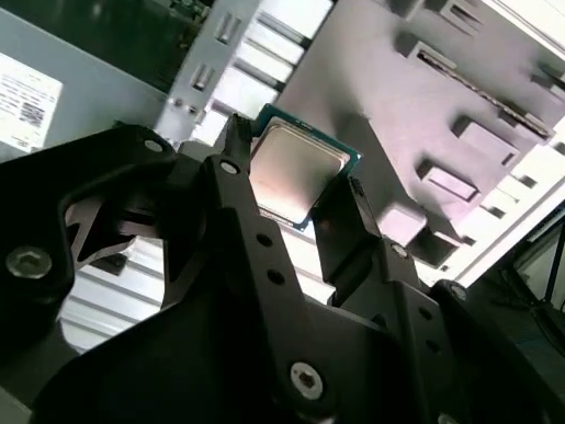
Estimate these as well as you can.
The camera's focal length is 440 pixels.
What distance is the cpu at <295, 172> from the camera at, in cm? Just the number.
14.7
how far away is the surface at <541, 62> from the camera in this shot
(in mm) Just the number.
346
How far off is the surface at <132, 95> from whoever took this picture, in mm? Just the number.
191
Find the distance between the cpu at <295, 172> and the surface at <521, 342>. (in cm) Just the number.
201.9
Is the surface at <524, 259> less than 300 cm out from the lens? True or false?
true
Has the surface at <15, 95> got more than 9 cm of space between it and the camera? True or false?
true
